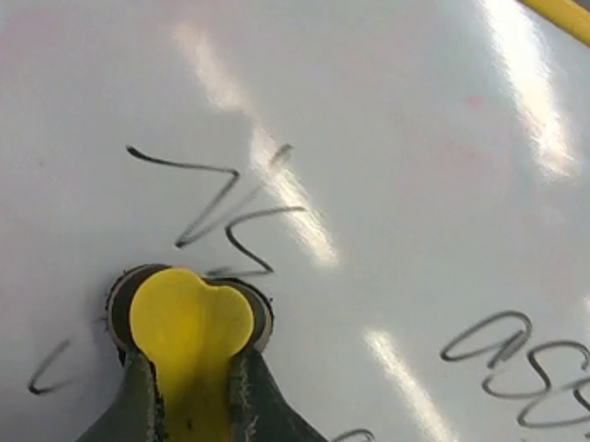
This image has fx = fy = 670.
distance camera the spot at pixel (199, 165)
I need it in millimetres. 145 millimetres.
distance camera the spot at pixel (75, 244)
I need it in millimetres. 142 millimetres.
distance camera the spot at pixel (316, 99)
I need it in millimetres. 148 millimetres.
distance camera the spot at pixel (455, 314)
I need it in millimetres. 157 millimetres.
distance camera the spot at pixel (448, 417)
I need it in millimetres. 158 millimetres.
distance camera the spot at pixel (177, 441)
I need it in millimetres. 132 millimetres.
